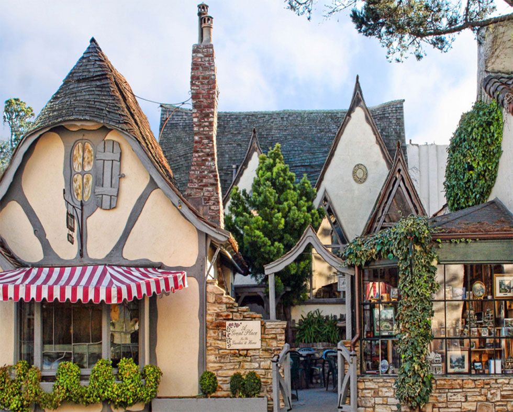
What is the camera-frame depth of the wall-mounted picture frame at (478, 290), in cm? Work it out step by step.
Opposite edges: (479, 280), (479, 299)
True span across the view: about 31.7 cm
Span in pixels = 299 - 280 = 19 px
Focal length: about 720 px
Depth = focal length * true span / span in pixels = 720 * 31.7 / 19 = 1201.3 cm
